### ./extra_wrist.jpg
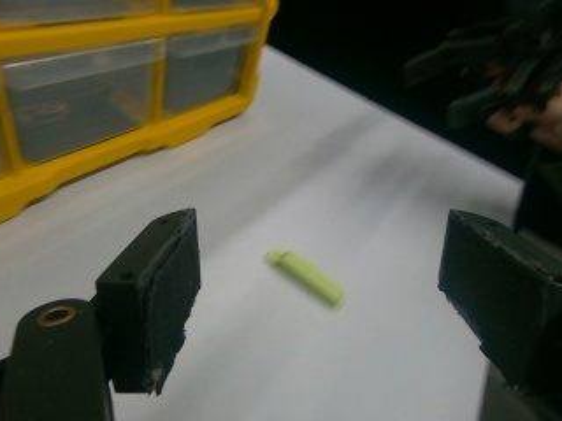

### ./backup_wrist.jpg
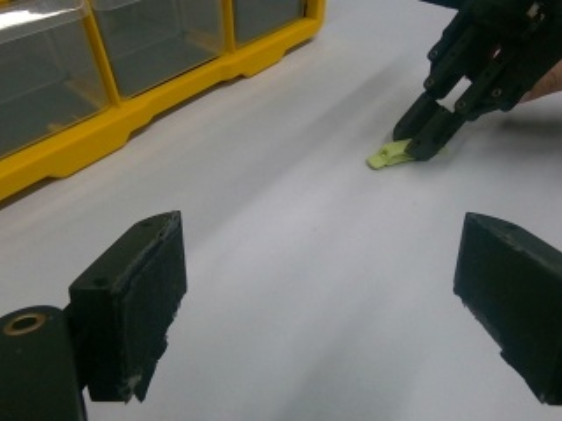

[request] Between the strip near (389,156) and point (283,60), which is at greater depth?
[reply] point (283,60)
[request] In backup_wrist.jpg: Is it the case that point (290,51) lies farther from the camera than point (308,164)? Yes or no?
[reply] Yes
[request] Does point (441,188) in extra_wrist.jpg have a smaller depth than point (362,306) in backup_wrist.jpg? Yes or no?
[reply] No
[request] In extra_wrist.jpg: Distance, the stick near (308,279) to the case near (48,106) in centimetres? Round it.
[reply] 22
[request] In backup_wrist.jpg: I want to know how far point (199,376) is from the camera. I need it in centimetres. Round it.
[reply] 18
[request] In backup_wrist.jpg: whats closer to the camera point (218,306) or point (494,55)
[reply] point (218,306)
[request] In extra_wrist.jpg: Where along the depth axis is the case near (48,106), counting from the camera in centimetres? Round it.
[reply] 26
